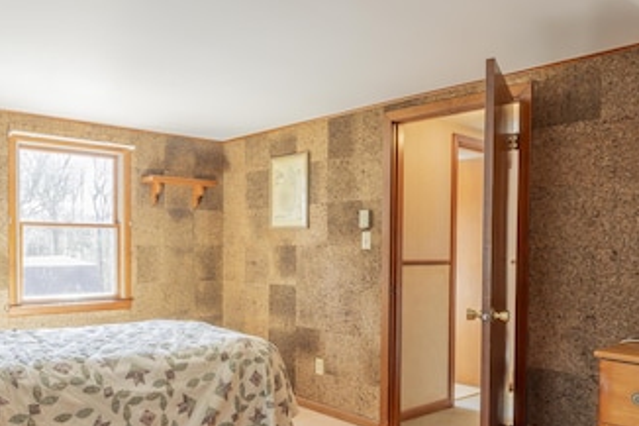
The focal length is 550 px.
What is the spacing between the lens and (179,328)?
2.84m

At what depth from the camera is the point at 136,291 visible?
13.2 ft

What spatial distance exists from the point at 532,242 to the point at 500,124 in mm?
656

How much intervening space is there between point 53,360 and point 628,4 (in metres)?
2.62

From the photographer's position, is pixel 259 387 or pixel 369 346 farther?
pixel 369 346

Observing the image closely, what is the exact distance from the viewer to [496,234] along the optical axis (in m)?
2.69

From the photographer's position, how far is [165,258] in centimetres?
424

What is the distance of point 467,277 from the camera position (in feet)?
16.7

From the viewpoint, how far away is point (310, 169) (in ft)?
13.6

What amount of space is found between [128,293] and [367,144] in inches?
80.9

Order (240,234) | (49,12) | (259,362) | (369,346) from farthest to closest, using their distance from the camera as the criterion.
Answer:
1. (240,234)
2. (369,346)
3. (259,362)
4. (49,12)

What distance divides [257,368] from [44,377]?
1.00 metres

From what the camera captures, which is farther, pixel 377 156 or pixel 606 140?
pixel 377 156

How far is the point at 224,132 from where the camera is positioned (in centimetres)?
442

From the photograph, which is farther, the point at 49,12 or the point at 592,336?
the point at 592,336

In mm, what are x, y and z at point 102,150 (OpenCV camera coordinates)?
(-1637, -473, 3926)

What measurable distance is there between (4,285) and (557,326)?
3.26m

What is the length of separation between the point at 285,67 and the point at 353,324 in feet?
5.88

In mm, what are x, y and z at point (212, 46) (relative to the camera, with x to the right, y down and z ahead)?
(-534, -801, 2666)

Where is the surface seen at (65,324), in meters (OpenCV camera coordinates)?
(-1.81, 0.79, 3.58)

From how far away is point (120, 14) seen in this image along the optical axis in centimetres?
224

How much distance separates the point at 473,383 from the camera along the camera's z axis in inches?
196

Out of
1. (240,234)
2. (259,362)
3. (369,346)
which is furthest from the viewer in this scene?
(240,234)
